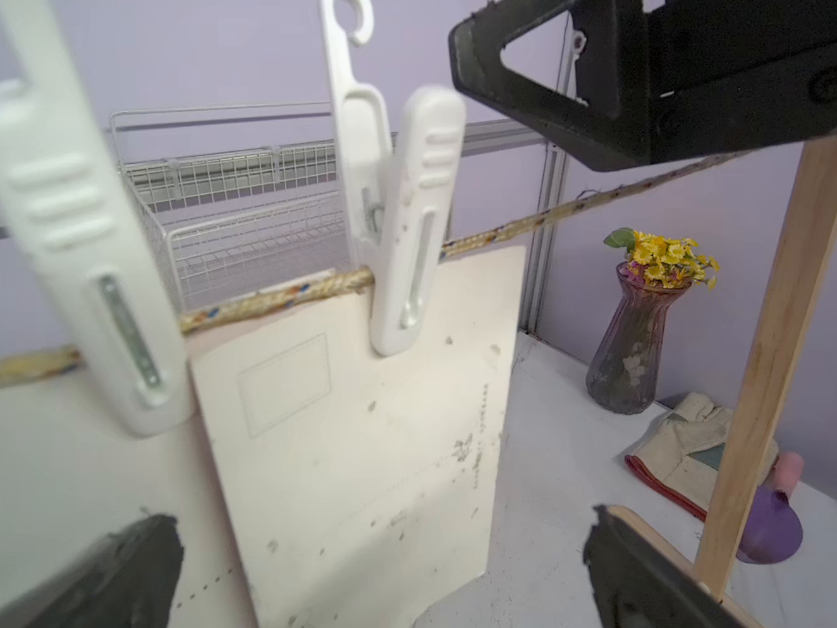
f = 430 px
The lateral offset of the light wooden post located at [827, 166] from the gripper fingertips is 0.29 meters to the right.
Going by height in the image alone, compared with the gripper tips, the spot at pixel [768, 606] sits lower.
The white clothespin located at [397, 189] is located 0.07 meters from the end effector's fingertips.
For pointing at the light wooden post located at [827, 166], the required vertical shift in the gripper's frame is up.
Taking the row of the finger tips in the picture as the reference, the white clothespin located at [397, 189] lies above it.
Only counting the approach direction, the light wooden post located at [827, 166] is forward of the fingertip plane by 0.22 meters.
